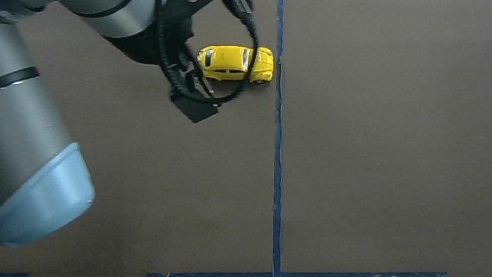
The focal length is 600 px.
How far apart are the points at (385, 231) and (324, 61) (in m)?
0.245
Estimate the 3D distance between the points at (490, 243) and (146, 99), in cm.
49.4
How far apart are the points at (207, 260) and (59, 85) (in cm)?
32.0
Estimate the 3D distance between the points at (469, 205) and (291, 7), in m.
0.367
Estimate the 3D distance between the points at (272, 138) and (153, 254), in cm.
21.1
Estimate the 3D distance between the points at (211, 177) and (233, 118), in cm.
8.6
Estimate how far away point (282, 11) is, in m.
0.887
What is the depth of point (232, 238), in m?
0.771
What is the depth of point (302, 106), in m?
0.837
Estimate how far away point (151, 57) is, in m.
0.538
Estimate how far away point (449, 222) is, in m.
0.788
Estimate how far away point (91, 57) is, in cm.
85.8
